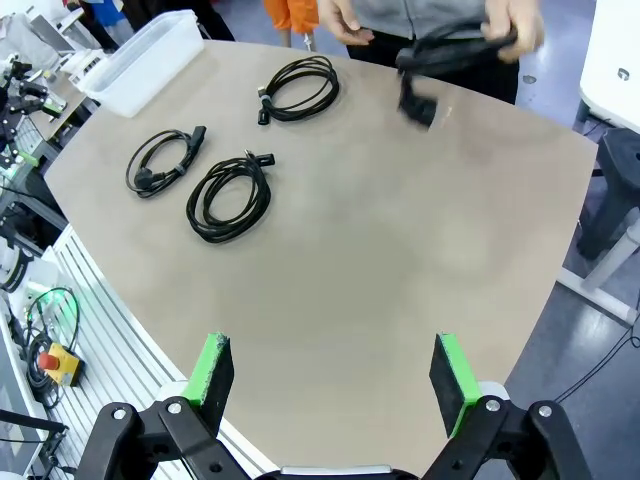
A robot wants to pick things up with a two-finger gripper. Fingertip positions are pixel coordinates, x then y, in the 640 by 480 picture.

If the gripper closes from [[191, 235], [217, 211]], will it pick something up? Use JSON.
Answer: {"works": true}

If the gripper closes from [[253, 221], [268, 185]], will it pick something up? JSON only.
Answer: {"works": false, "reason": "too_narrow"}

